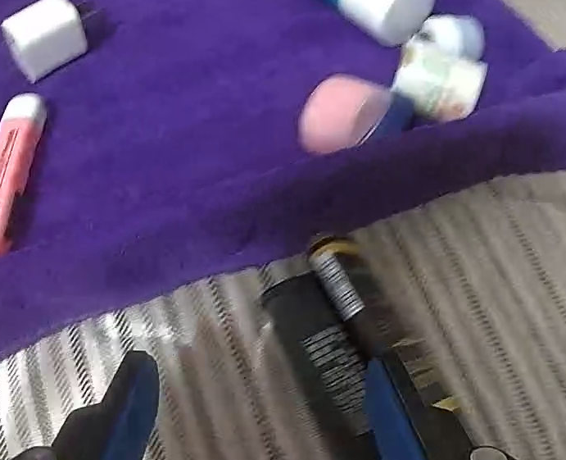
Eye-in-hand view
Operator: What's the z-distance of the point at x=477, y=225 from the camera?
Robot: Roughly 17.4 centimeters
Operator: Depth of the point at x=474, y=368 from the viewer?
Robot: Roughly 14.6 centimeters
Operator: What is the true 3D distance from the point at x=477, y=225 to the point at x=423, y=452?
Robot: Roughly 11.3 centimeters
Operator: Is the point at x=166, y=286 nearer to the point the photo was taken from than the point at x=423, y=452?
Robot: No
